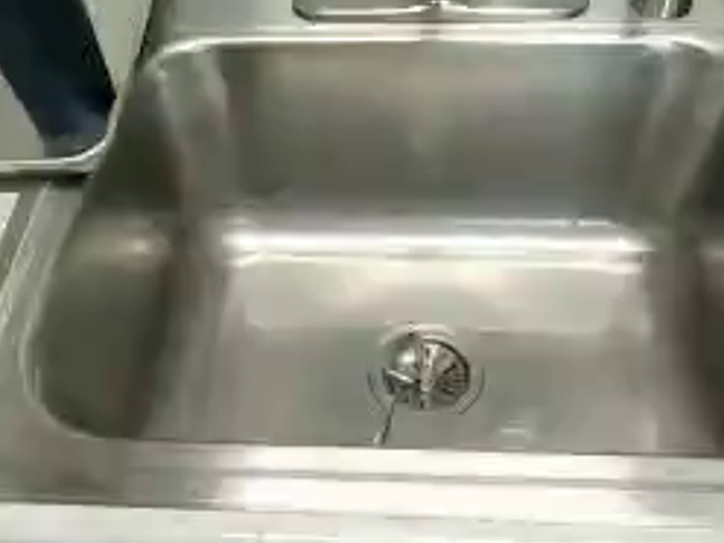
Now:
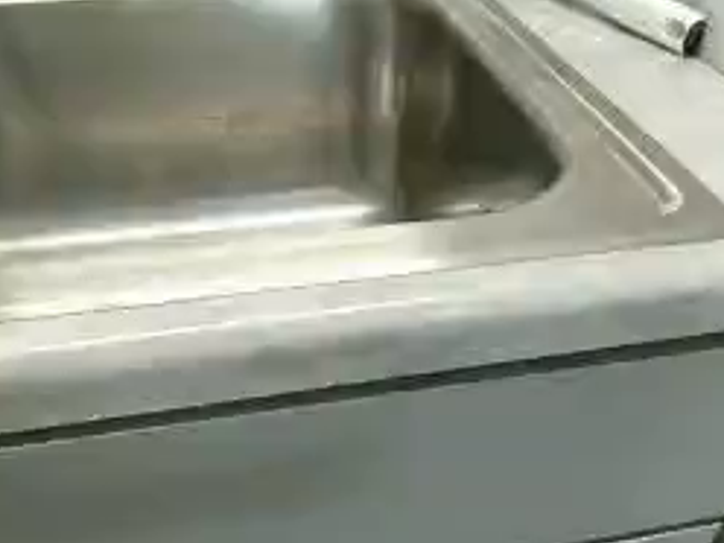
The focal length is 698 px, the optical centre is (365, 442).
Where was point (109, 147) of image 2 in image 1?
[413, 162]
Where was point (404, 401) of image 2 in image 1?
out of view
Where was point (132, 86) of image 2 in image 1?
[448, 115]
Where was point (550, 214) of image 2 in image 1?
out of view
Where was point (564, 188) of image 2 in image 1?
out of view
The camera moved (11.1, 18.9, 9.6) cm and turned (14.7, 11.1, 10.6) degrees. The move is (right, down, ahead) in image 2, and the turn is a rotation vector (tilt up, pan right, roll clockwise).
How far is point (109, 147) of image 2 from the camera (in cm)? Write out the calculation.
Same point in image 1: (413, 162)
Lens distortion: small
Without the rotation = (413, 162) rotated by (-14.7, -11.1, -10.6) degrees = (245, 360)
Parallax in y = 360 - 147 = 213 px
Pixels from centre = 360 - 442 = -82 px
Depth = (focal length × move down - pixels from centre × move ahead) / parallax = (698 × 18.9 - (-82) × 9.6) / 213 = (13192.2 - (-787.2)) / 213 = 13979.4 / 213 = 65.6 cm
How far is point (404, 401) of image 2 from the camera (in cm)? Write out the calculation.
Same point in image 1: out of view, so can't triangulate
Estimated depth ≈ 31.7 cm
